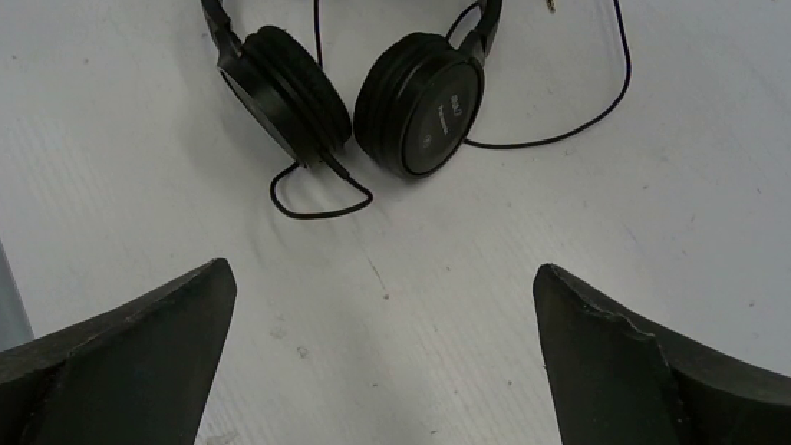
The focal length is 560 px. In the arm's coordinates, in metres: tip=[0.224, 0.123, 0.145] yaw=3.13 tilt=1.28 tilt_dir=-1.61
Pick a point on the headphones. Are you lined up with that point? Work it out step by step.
Headphones: at (421, 98)
Going straight down, the gripper lands at: (363, 353)
Gap right in the picture ~ 0.019 m
Gap up in the picture ~ 0.102 m
Picture right, in the arm's axes = (cos(yaw), sin(yaw)) = (cos(3.13), sin(3.13)) = (-1.000, 0.012)
Picture up, in the arm's axes = (-sin(yaw), cos(yaw)) = (-0.012, -1.000)
Move = gap right * picture right + gap up * picture up = 0.019 * (-1.000, 0.012) + 0.102 * (-0.012, -1.000) = (-0.020, -0.102) m
Target = tip + move = (0.224, 0.123) + (-0.020, -0.102) = (0.204, 0.021) m
Length of the move = sqrt((-0.020)**2 + (-0.102)**2) = 0.104 m
Lined up (within 0.02 m)? 0.104 >= 0.02, so no
